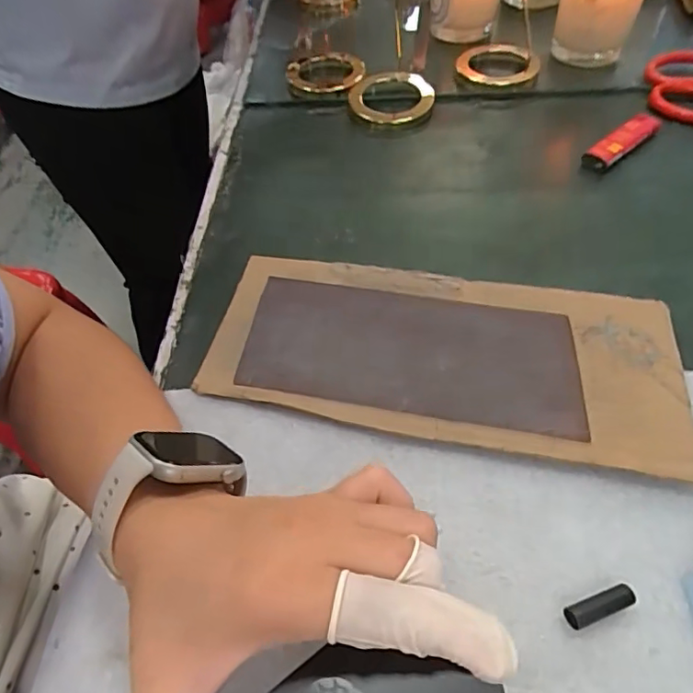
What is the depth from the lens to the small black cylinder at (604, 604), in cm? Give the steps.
Edges: (566, 621), (634, 592)
True size parallel to the image plane ~ 3.2 cm
Size in the image = sqrt((634 - 566)**2 + (621 - 592)**2) = 74 px
Focal length ~ 550 px
Distance from the camera = focal length * true size / size in the image = 550 * 3.2 / 74 = 23.8 cm
